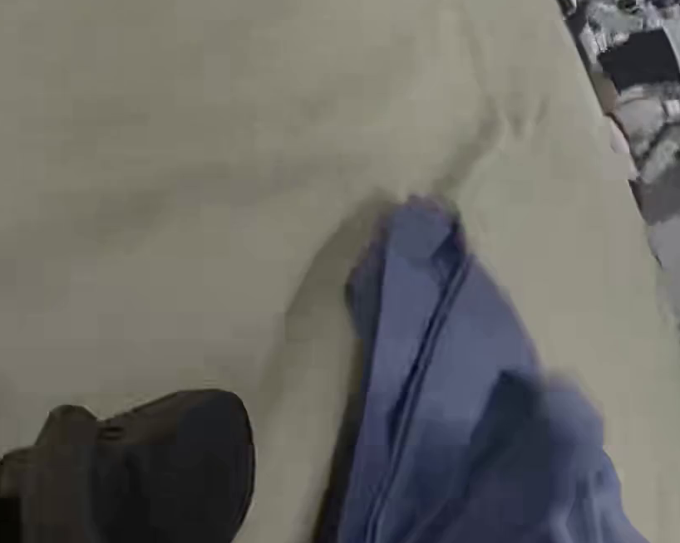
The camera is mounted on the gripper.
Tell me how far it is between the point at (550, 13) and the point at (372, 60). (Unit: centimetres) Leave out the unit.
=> 68.2
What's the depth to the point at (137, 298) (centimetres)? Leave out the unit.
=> 10.3
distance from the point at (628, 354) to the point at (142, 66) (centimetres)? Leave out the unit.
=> 56.6
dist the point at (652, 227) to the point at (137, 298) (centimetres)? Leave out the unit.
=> 356.1
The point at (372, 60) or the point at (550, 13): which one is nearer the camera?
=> point at (372, 60)
